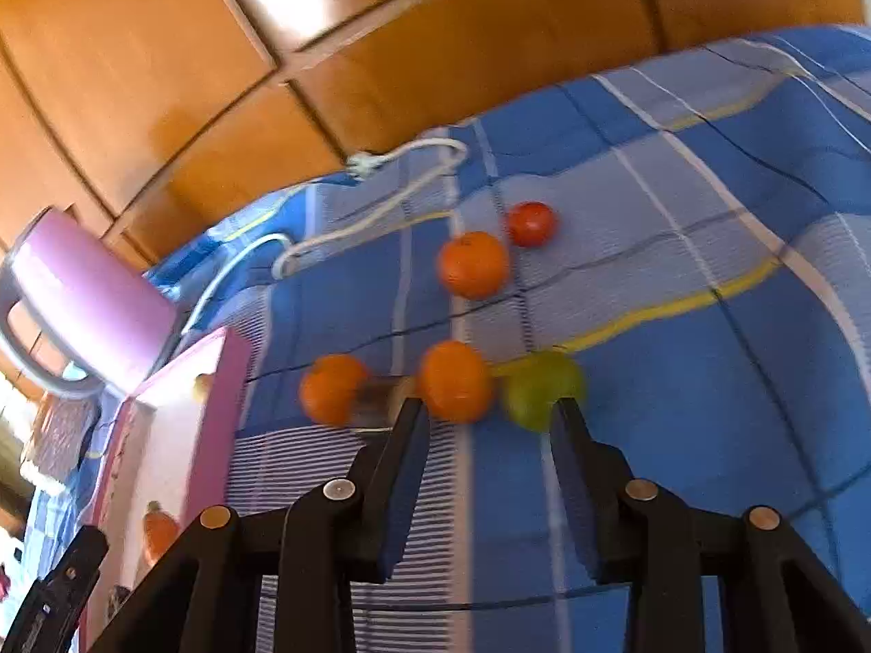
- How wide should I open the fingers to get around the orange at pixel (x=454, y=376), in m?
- 0.03 m.
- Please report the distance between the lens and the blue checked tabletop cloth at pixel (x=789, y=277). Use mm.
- 152 mm.
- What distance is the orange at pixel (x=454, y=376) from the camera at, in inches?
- 7 in.
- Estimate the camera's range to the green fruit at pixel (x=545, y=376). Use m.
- 0.16 m.
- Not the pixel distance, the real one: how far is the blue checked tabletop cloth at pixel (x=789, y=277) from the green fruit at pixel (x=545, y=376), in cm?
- 12 cm.
